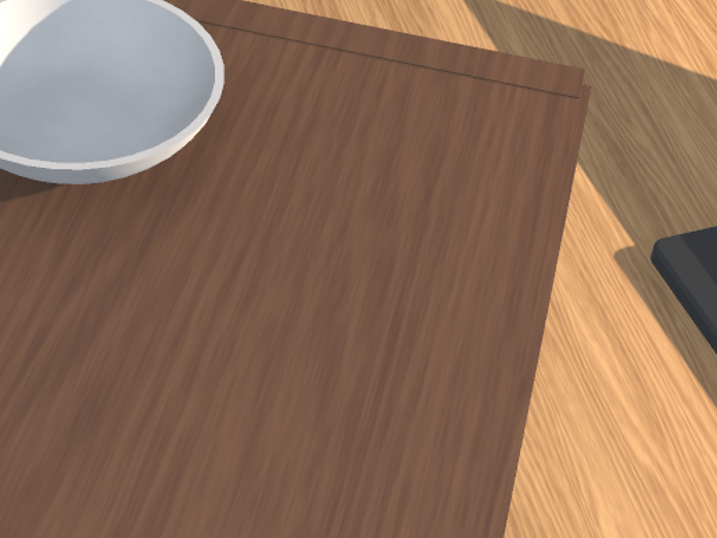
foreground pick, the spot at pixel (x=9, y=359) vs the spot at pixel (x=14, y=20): the spot at pixel (x=9, y=359)
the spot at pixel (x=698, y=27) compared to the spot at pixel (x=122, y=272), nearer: the spot at pixel (x=122, y=272)
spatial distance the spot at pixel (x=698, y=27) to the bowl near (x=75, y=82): 58.6 cm
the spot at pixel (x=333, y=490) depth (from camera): 43.7 cm
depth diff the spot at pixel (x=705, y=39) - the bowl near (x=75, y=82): 48.1 cm
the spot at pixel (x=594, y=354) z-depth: 82.4 cm
